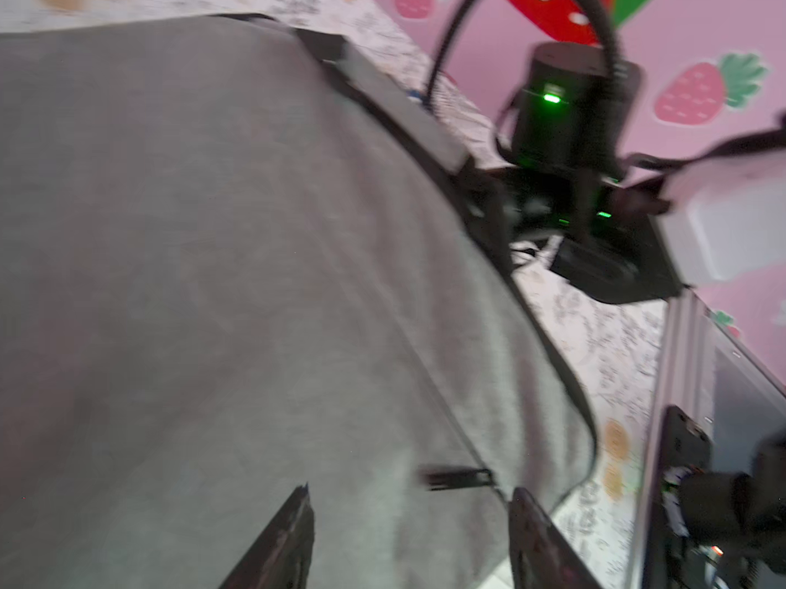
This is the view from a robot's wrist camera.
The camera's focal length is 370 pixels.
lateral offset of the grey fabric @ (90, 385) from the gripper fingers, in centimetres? left by 16.0
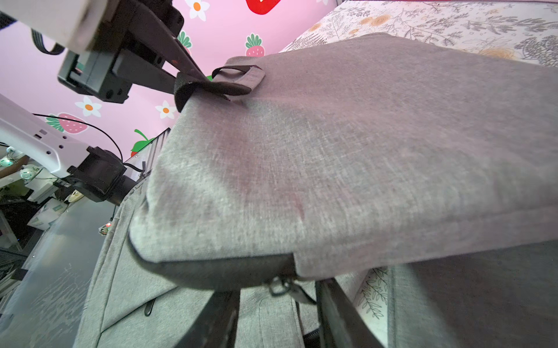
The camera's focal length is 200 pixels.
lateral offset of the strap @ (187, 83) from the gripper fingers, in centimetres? left by 6.6
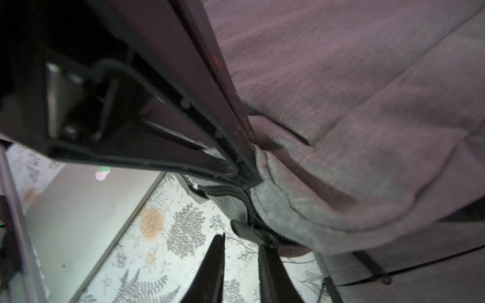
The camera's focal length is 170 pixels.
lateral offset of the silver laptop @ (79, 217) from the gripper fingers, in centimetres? left by 26.6
